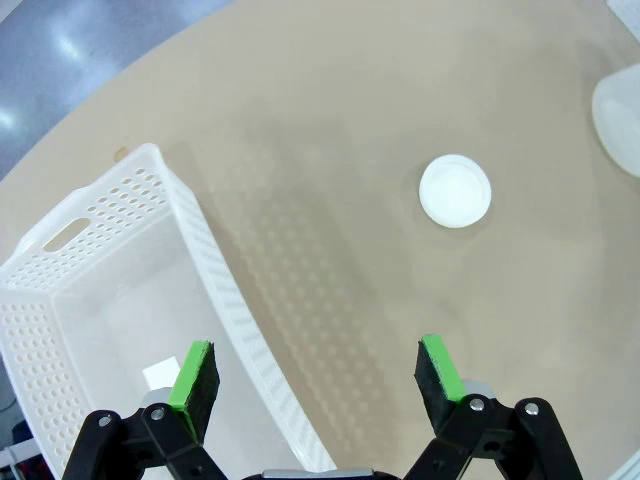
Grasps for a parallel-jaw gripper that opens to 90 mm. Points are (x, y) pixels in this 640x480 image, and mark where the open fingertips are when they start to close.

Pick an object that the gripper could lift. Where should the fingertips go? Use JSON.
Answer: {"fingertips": [[417, 157], [488, 228]]}

